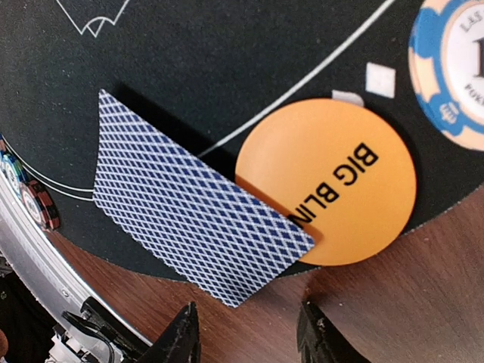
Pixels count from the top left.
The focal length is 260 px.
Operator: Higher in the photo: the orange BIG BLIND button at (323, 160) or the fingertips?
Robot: In the photo, the orange BIG BLIND button at (323, 160) appears higher than the fingertips.
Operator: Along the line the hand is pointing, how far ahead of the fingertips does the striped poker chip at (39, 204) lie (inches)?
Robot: Approximately 2.0 in.
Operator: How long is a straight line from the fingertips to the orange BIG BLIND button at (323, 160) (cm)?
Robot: My estimate: 6.9 cm.
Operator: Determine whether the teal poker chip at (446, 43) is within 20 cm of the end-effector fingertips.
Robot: Yes
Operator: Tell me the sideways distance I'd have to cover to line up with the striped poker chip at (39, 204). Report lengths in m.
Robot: Roughly 0.138 m to the left.
